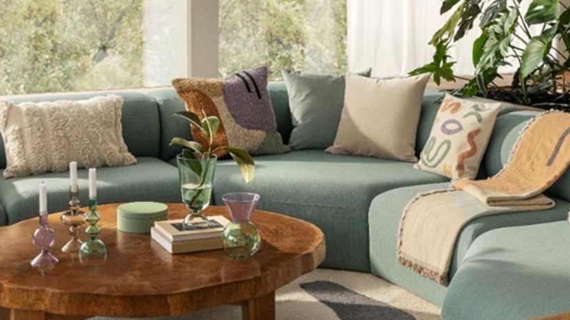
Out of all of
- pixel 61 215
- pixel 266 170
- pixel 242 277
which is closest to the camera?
pixel 242 277

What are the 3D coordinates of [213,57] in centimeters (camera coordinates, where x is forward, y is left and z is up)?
(580, 42, 60)

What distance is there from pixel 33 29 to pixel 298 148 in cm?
210

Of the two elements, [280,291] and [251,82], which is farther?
[251,82]

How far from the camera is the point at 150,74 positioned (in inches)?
245

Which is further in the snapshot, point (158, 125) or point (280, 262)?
point (158, 125)

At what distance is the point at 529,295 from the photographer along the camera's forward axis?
2701mm

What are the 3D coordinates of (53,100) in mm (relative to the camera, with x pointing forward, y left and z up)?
(4646, 1086, 282)

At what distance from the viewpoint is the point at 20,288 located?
2794 mm

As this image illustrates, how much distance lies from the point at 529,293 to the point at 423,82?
2.12 m

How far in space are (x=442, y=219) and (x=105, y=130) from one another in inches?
67.7

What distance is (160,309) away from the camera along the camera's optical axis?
2745 mm

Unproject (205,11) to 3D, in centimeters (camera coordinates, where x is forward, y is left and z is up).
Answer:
(573, 46, 86)

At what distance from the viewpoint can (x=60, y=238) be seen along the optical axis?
3304 millimetres

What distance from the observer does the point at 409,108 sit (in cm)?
467

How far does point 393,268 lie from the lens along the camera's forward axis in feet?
12.7

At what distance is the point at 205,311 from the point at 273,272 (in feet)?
2.33

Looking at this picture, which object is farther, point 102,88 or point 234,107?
point 102,88

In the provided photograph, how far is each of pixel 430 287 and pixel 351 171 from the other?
840 millimetres

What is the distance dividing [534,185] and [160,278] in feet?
5.20

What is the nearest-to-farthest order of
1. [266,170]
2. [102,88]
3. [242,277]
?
[242,277], [266,170], [102,88]

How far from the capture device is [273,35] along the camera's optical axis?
685cm

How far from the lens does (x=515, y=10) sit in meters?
4.48
